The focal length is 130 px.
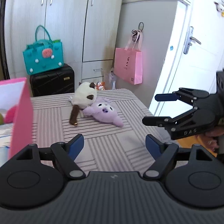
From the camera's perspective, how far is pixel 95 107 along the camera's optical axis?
1.110 feet

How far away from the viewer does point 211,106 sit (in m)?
0.18

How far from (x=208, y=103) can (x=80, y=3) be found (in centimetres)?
112.8

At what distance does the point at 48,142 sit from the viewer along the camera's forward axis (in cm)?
27.0

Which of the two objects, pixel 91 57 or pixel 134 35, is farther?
pixel 91 57

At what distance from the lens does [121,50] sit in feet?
3.29

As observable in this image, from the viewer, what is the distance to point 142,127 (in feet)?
1.19

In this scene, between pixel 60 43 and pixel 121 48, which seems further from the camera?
pixel 121 48

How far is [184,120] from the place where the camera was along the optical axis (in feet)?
0.62

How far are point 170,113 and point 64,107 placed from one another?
3.433ft

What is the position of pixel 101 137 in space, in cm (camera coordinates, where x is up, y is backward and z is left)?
(-6.2, -31.2, 2.5)

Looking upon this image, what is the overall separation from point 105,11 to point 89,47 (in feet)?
1.26

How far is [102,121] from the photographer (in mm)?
339

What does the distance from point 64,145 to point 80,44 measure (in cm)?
112.6

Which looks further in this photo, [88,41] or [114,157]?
[88,41]

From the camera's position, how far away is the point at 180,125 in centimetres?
17.8

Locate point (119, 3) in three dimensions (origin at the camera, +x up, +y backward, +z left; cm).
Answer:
(102.2, -90.2, -7.0)
